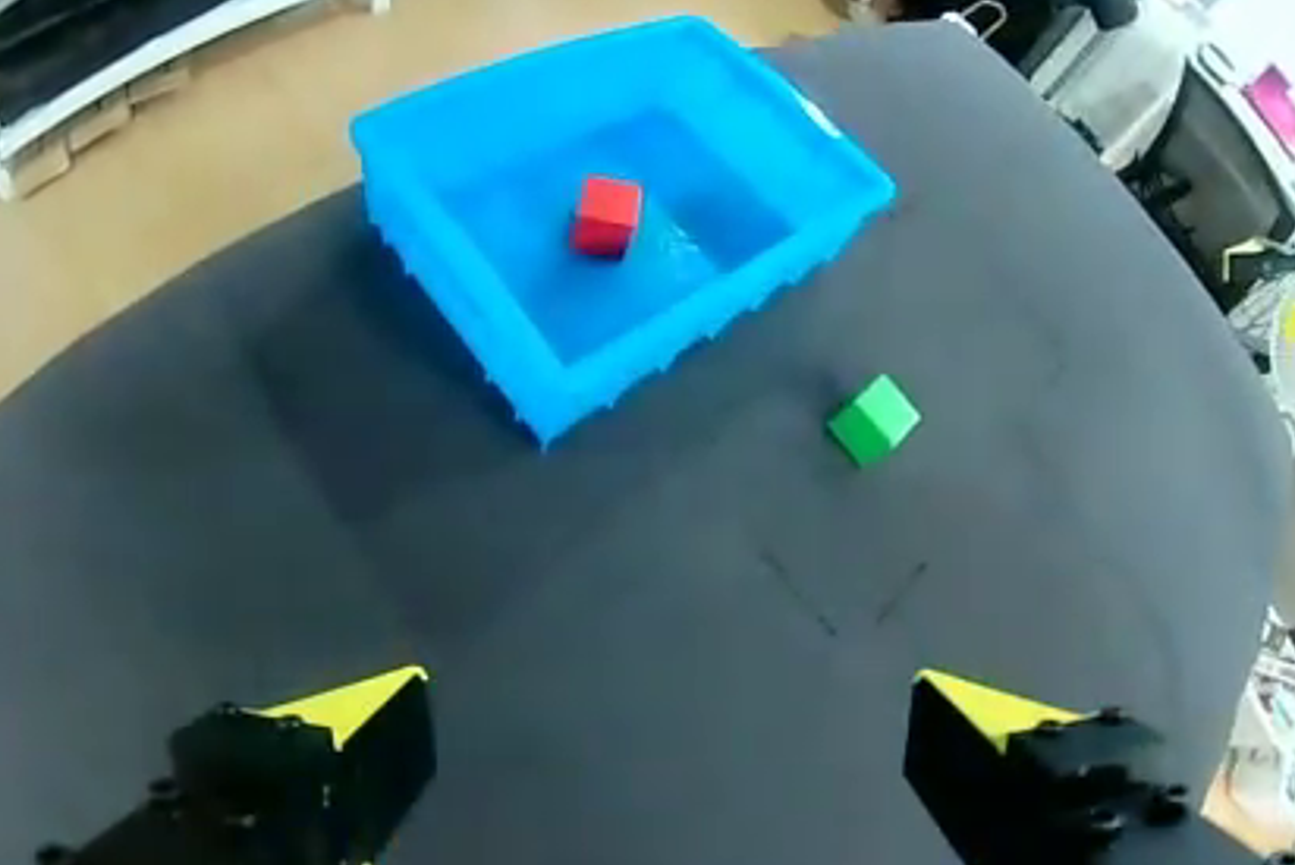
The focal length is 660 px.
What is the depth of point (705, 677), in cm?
26.7
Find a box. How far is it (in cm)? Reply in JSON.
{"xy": [457, 237], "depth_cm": 23.6}
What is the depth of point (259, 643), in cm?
22.2
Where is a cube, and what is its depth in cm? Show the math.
Position in the image: (608, 215)
Edge pixels: (595, 260), (616, 177)
Apparent span = sqrt((616 - 595)^2 + (260 - 177)^2) = 86 px
Actual span ≈ 4.3 cm
Distance from the camera = focal length * actual span / apparent span = 660 * 4.3 / 86 = 33.0 cm
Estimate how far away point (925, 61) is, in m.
0.553
